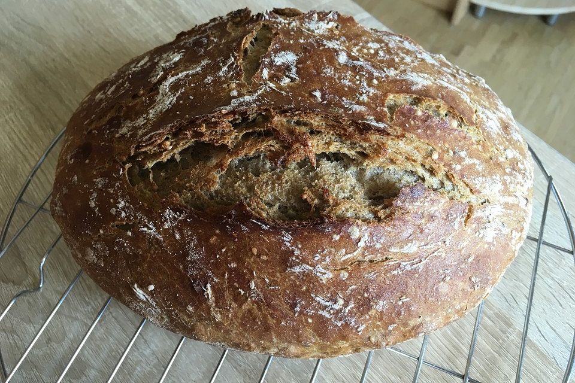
<question>Planning a pinch grasp: is the crusty bread narrower than the 45 cm finger gap? Answer in JSON.</question>
<answer>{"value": true}</answer>
<question>Checking: how far is the crusty bread from my camera right now in cm? Roughly is fine. Answer in JSON.</question>
<answer>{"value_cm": 39}</answer>
